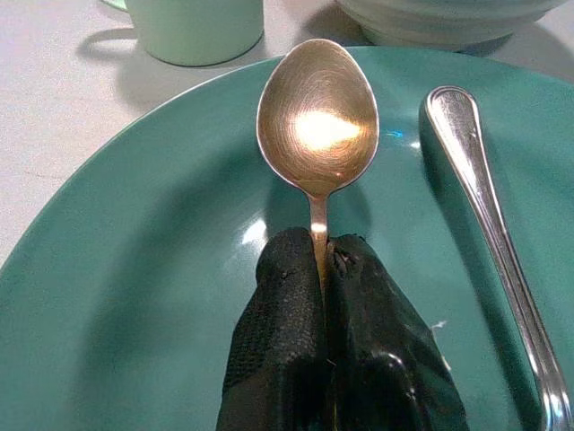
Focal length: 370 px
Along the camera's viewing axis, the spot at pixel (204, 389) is 106 mm out.
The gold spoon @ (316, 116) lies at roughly 118 mm from the camera.
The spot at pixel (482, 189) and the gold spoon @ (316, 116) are 64 mm apart.
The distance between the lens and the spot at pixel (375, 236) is 132 mm.
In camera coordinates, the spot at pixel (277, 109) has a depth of 119 mm.
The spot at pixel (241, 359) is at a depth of 62 mm.
